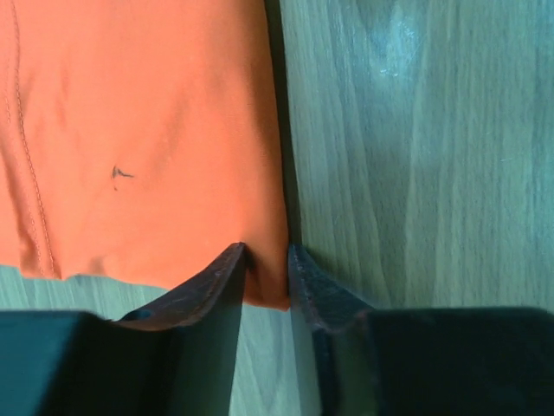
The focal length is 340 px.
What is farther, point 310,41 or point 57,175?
point 57,175

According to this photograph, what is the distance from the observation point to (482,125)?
10.9 cm

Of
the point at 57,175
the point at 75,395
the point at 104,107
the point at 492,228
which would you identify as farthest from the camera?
the point at 57,175

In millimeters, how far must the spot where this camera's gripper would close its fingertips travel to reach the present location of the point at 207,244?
32

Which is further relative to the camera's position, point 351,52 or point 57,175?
point 57,175

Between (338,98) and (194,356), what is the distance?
0.103 m

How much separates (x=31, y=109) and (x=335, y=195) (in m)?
0.187

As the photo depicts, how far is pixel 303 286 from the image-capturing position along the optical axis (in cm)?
9.6

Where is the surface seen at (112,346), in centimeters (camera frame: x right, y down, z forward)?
(-2.1, 1.6, 4.1)

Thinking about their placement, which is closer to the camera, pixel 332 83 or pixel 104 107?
pixel 332 83

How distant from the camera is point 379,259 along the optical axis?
13.4 cm

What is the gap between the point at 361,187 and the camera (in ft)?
0.431

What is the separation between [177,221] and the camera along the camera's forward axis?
168mm

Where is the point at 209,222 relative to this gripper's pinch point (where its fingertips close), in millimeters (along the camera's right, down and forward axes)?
(-27, -12, 10)

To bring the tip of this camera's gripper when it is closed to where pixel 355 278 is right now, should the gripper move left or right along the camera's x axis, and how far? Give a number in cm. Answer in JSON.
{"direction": "right", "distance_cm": 3.7}

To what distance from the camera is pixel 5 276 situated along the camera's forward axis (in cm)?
29.1

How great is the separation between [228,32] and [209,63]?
0.59 inches

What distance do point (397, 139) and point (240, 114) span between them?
6.2 cm

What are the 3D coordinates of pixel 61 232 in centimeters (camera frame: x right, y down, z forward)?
(-13.3, 1.2, 20.4)

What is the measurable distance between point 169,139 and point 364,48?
0.308 ft

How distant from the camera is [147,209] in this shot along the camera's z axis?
17.3 cm

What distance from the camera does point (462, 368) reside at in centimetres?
3.1

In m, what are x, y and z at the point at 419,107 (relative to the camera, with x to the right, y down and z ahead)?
(0.048, -0.037, 0.116)

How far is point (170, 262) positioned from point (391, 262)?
4.31 inches

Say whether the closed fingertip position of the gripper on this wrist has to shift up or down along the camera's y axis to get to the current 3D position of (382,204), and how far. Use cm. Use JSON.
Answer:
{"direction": "up", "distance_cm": 1.9}

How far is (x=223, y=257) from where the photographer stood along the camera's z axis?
0.412ft

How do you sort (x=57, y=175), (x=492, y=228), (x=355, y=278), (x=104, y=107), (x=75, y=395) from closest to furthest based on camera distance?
1. (x=75, y=395)
2. (x=492, y=228)
3. (x=355, y=278)
4. (x=104, y=107)
5. (x=57, y=175)
